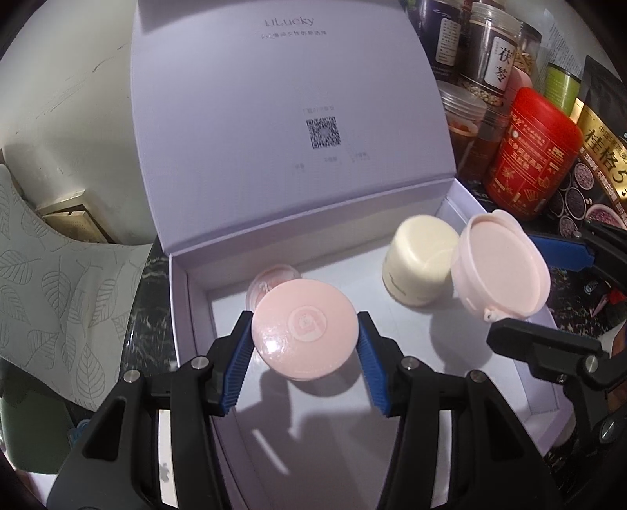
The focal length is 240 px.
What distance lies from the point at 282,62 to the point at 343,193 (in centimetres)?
9.4

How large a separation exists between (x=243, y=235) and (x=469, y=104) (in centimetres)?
20.3

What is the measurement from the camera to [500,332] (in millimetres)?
65

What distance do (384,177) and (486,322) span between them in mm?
110

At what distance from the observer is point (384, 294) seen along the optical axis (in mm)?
173

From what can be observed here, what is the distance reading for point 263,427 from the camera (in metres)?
0.123

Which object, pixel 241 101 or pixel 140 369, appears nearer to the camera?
pixel 241 101

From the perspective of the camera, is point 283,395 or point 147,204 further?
point 147,204

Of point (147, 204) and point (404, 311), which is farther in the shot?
point (147, 204)

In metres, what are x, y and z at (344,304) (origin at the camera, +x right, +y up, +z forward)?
(0.018, -0.025, 0.113)

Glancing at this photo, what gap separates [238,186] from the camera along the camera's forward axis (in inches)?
5.13

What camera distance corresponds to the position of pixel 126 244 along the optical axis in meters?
0.624

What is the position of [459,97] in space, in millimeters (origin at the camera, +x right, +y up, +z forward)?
(128, 129, 139)

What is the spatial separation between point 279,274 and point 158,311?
110 mm

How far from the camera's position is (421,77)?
5.36 inches

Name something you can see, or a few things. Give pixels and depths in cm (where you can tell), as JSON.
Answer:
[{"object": "open lavender gift box", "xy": [183, 297], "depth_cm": 13.1}, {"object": "leaf-pattern cushion", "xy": [51, 297]}, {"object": "cream jar", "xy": [417, 258], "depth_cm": 13.3}, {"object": "snack bag", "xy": [599, 168]}, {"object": "small clear blush pot", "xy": [270, 279]}, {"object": "flat round pink compact", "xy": [305, 327], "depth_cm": 10.6}]

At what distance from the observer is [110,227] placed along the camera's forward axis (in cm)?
55.7

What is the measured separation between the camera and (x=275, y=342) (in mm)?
101
